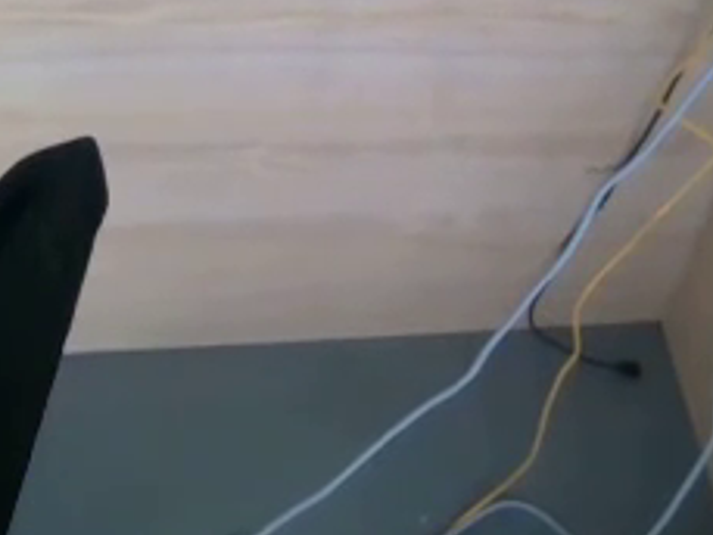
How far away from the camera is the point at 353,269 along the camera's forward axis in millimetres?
1123

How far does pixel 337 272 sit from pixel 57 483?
1.139 feet

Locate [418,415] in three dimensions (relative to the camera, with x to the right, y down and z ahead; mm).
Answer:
(68, 164, 1155)

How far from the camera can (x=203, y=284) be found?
1.12 meters

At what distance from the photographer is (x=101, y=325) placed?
1.15 meters

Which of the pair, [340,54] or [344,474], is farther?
[344,474]

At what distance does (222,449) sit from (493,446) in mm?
284

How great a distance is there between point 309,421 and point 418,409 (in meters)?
0.12

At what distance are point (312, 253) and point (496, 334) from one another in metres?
0.25

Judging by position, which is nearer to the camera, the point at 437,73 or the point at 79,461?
the point at 437,73

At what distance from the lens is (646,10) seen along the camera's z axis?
35.19 inches

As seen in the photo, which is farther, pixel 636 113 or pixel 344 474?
pixel 344 474

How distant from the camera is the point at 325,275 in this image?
1.12m

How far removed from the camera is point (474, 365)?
119.2 cm

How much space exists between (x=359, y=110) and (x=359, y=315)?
0.29 meters

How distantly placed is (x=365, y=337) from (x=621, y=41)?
0.46 metres

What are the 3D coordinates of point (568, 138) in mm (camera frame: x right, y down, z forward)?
(201, -118, 1001)

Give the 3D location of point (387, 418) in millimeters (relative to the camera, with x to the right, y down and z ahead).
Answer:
(35, 166, 1153)

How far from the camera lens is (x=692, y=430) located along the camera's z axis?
1.16m

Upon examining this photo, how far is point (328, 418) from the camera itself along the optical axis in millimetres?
1151

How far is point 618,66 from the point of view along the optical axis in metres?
0.94
